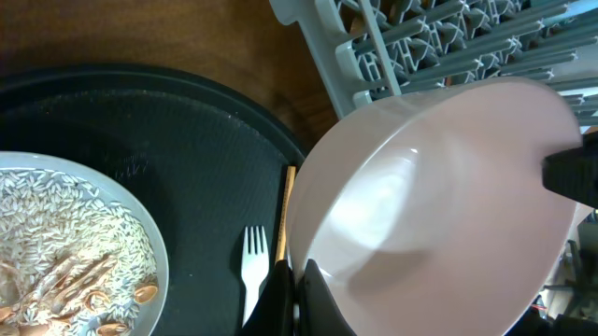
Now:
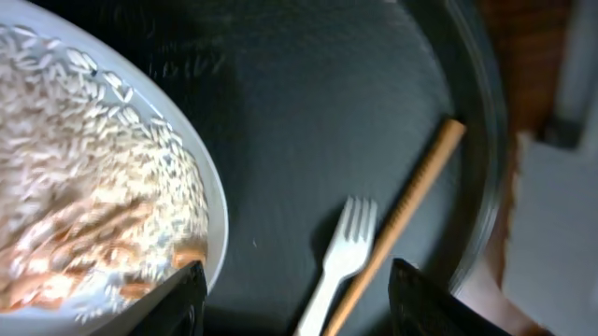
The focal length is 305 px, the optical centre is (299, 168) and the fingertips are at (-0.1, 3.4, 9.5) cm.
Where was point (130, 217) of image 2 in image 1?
[103, 267]
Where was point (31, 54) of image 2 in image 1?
[41, 182]
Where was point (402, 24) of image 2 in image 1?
[240, 126]
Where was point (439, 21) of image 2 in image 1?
[256, 121]
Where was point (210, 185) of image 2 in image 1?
[153, 237]
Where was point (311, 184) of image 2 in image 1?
[218, 224]
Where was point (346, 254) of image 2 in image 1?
[253, 265]
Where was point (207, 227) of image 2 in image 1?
[155, 266]
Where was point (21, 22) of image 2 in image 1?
[37, 167]
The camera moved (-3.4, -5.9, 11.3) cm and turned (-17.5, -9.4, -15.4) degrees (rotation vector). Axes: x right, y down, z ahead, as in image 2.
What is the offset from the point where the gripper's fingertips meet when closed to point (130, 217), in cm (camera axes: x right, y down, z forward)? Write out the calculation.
In image 1: (103, 267)
Lens distortion: small
Without the rotation = (103, 267) rotated by (17.5, 9.4, 15.4) degrees = (166, 125)
Shift in y = 125 - 217 = -92 px
Pixels from centre = 125 - 168 = -43 px
Depth = (focal length · move down - pixels from centre · move ahead) / shift = (305 · (-5.9) - (-43) · 11.3) / (-92) = (-1799.5 - (-485.9)) / (-92) = -1313.6 / (-92) = 14.3 cm
Right of the camera = (x - centre x) · depth / focal length = (130 - 299) · 14.3 / 305 = -7.9 cm
Down from the camera = (y - centre y) · depth / focal length = (217 - 168) · 14.3 / 305 = 2.3 cm
Offset = (right, down, depth) - fingertips = (-7.9, 2.3, 14.3) - (-0.1, 3.4, 9.5) = (-7.8, -1.1, 4.8) cm
Between the fingers? no
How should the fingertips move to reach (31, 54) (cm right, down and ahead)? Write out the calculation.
In image 1: (41, 182)
Lens distortion: small
Without the rotation = (41, 182) rotated by (17.5, 9.4, 15.4) degrees = (121, 31)
Shift in x = 121 - 31 = 90 px
Pixels from centre = 121 - 299 = -178 px
Depth = (focal length · move right - pixels from centre · move ahead) / shift = (305 · (-3.4) - (-178) · 11.3) / 90 = (-1037 - (-2011.4)) / 90 = 974.4 / 90 = 10.8 cm
Right of the camera ≈ -9.7 cm
Down from the camera ≈ -4.1 cm
Offset = (right, down, depth) - fingertips = (-9.7, -4.1, 10.8) - (-0.1, 3.4, 9.5) = (-9.6, -7.5, 1.3) cm
Between the fingers? no
